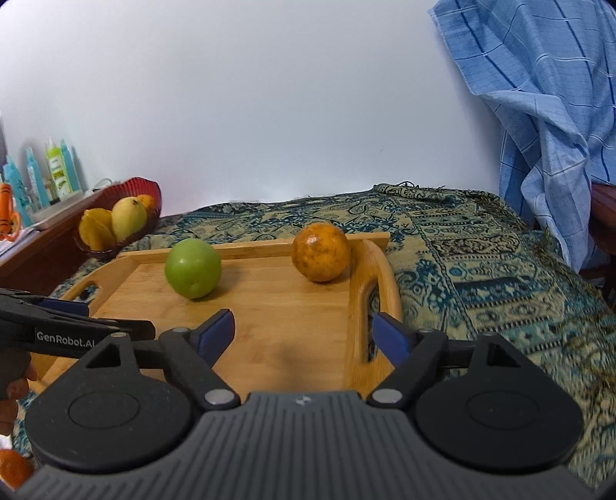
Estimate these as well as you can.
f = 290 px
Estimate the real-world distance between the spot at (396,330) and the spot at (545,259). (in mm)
293 mm
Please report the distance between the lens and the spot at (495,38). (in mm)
383 mm
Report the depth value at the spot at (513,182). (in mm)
504 mm
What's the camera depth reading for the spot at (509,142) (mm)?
478 mm
